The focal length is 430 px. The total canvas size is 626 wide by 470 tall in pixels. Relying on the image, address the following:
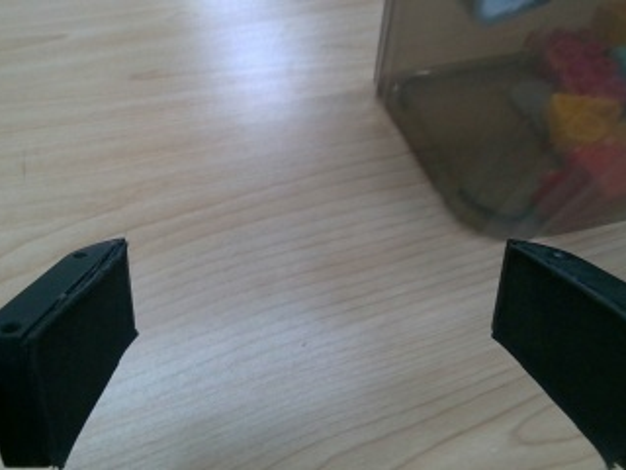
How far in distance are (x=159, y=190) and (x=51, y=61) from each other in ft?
0.40

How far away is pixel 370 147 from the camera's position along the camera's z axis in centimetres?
21.6

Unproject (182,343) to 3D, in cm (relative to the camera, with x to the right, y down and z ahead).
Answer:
(-4.8, 4.0, 15.2)

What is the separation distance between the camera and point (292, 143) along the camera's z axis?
21.2cm

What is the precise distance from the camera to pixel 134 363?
14.6 centimetres

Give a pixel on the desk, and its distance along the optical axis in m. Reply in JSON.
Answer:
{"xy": [155, 147], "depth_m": 0.203}

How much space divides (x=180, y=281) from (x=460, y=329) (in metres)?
0.11

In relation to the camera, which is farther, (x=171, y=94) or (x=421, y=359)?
(x=171, y=94)

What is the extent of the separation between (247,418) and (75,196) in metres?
0.12

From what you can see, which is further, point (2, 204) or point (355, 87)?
point (355, 87)

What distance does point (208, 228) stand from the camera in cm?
18.0

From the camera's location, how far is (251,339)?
0.509 feet

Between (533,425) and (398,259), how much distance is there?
0.242 ft

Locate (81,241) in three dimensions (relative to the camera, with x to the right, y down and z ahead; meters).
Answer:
(-0.097, 0.003, 0.170)

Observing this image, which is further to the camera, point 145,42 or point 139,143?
point 145,42

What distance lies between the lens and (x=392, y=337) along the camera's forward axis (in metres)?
0.16

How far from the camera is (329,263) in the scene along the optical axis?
6.95 inches

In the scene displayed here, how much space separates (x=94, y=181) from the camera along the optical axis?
7.40 inches
